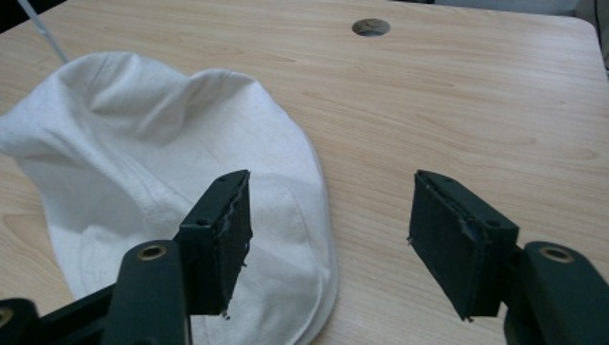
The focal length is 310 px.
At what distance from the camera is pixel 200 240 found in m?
0.07

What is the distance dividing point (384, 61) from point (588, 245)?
0.820ft

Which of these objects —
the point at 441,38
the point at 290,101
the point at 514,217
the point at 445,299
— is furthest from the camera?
the point at 441,38

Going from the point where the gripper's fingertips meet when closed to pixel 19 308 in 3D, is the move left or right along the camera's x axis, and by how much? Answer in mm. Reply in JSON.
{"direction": "left", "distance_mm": 60}

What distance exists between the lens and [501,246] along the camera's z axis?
0.07 meters

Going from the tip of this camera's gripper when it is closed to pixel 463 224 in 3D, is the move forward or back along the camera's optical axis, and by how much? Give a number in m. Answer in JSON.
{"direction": "back", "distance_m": 0.038}

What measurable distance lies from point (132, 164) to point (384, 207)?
0.547 feet

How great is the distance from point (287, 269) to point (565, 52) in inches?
15.29

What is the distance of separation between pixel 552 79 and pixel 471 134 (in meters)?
0.12

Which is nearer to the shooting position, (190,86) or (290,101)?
(190,86)

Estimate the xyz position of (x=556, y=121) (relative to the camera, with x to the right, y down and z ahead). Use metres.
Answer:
(0.223, -0.045, 0.273)

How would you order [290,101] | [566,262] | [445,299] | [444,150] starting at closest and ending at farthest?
[566,262]
[445,299]
[444,150]
[290,101]

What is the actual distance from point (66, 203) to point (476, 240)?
254 mm

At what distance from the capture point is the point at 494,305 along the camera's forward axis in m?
0.07

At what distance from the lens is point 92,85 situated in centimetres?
18.9

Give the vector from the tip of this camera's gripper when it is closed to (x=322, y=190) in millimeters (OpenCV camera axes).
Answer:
(4, 6, 100)

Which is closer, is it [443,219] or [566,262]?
[566,262]

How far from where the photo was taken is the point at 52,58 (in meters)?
0.43

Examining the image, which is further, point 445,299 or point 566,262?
point 445,299

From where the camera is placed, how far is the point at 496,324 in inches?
6.95

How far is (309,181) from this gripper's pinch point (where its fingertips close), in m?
0.10

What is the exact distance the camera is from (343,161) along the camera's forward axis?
0.865 feet

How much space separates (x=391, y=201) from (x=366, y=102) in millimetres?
119

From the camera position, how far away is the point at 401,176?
0.818ft

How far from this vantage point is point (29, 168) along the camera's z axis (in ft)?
0.66

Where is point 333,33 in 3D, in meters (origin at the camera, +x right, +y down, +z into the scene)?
(0.039, -0.180, 0.404)

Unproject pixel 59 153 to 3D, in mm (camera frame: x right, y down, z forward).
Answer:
(-126, -10, 160)
